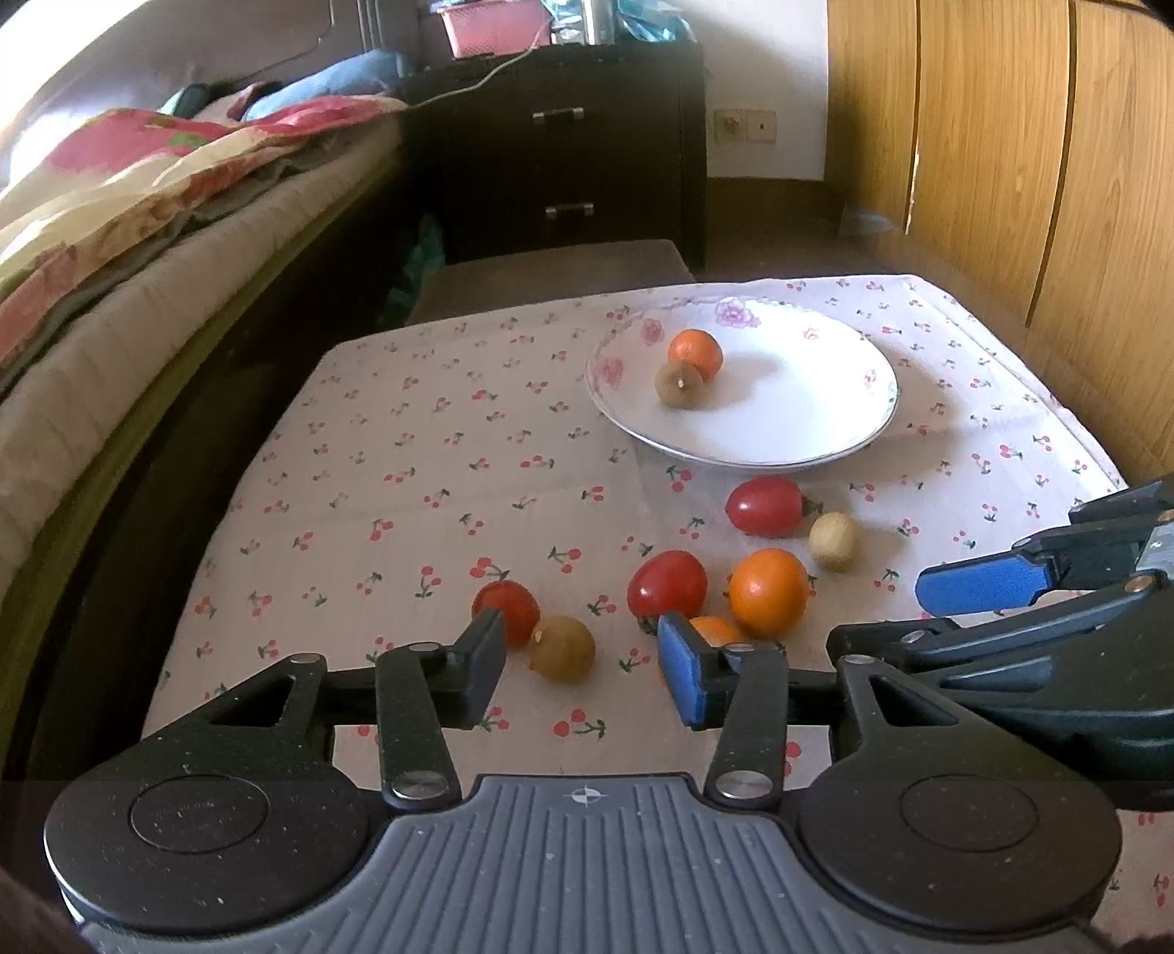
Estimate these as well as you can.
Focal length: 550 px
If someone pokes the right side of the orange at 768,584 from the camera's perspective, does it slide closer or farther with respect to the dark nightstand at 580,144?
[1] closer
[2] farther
[1]
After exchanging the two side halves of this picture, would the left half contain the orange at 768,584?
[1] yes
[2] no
[1]
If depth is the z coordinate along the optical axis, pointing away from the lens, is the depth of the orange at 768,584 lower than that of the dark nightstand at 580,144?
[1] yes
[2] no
[1]
